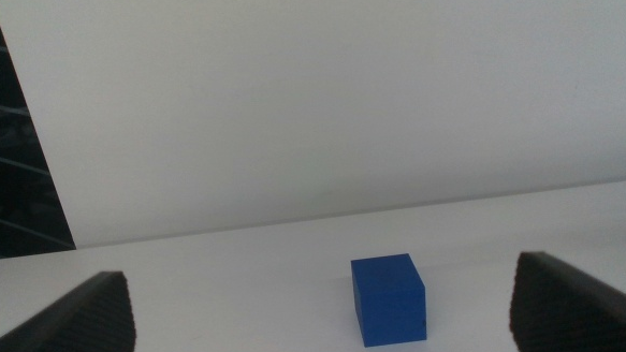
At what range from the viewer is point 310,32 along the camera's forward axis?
55.9 centimetres

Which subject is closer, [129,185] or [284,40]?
[284,40]

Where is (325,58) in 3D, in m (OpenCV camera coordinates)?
(0.015, -0.138, 0.571)

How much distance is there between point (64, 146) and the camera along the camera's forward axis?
588mm

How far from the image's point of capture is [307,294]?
463mm

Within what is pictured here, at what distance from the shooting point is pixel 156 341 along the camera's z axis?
42.6 cm

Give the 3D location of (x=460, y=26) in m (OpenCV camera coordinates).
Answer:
(0.170, -0.173, 0.569)

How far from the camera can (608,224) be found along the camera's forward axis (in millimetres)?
518

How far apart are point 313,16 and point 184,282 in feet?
1.066

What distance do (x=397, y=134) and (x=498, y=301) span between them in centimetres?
25.3

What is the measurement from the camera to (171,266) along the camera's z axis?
0.539 meters

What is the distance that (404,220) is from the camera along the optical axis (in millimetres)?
579

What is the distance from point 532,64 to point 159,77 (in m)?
0.443

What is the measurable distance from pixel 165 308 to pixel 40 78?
1.006 feet

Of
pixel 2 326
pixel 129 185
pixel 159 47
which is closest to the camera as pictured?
pixel 2 326

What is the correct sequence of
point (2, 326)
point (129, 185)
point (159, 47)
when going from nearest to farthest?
1. point (2, 326)
2. point (159, 47)
3. point (129, 185)

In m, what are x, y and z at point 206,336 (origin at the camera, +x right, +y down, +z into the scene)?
(-0.093, 0.141, 0.425)

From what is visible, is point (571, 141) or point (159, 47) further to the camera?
point (571, 141)

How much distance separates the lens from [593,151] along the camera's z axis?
642 mm

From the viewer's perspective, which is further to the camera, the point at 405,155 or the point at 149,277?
the point at 405,155

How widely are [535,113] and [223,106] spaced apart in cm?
38.7

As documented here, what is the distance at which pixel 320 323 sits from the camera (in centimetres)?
42.5

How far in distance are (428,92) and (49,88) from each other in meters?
0.446
